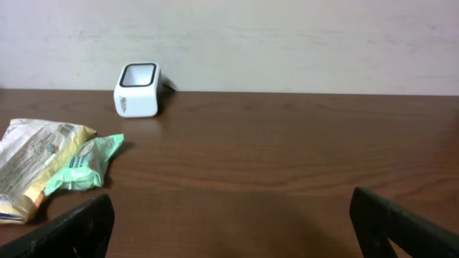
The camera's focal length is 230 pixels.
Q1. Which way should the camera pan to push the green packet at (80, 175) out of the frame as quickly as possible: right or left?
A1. Right

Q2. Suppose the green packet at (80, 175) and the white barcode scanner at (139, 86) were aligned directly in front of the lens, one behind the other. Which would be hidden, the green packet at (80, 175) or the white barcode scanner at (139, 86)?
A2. The white barcode scanner

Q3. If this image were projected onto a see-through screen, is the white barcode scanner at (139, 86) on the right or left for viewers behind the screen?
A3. Right

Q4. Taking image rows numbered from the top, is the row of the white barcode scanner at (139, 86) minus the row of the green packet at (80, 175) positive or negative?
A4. Negative

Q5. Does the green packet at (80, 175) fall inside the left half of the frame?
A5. Yes

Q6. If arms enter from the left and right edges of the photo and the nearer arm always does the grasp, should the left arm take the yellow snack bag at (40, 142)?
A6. Yes

